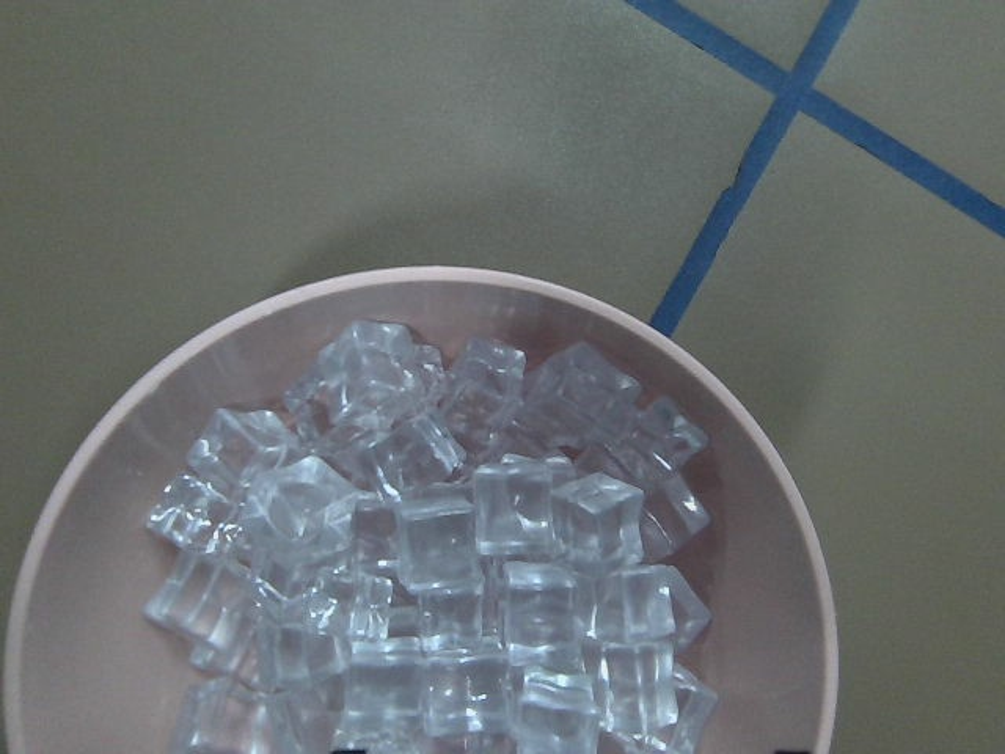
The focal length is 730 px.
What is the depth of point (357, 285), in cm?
17.0
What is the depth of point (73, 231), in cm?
25.9
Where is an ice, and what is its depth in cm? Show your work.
Pixel: (599, 509)
Edge pixels: (596, 473), (599, 574)
Size in pixels = sqrt((599 - 596)^2 + (574 - 473)^2) = 101 px
Physical size ≈ 2.9 cm
Depth = focal length * physical size / size in pixels = 730 * 2.9 / 101 = 21.0 cm
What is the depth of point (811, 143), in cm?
28.0
